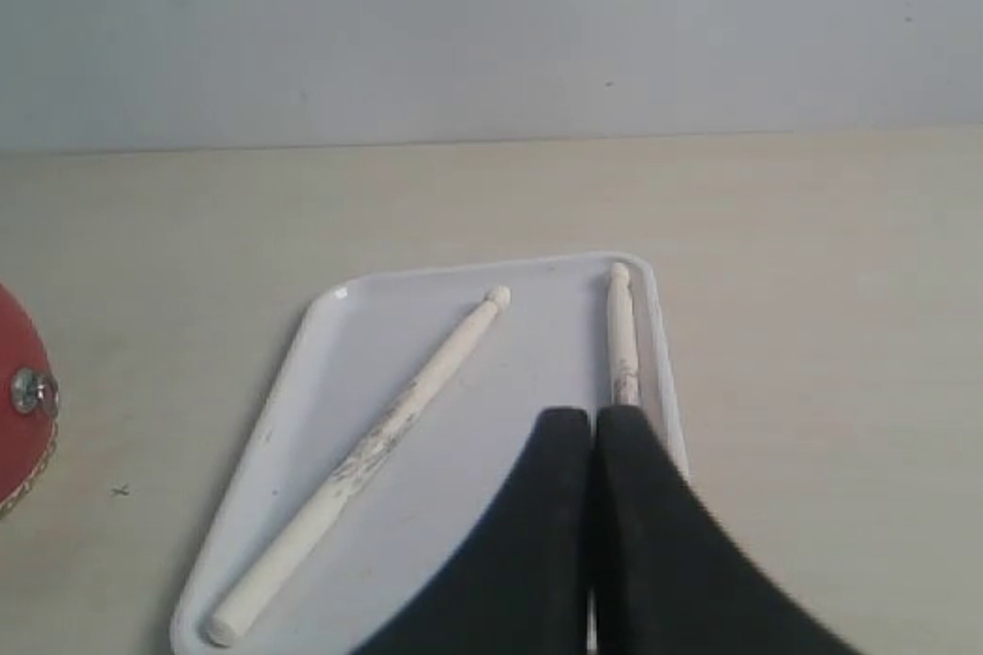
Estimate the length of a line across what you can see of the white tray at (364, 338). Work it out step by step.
Actual size ≈ 24.8 cm
Edge pixels: (201, 550), (655, 298)
Size in the image = √((655 - 201)² + (550 - 298)²) = 519 px
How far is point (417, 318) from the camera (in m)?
0.516
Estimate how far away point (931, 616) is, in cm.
32.4
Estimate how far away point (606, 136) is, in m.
0.710
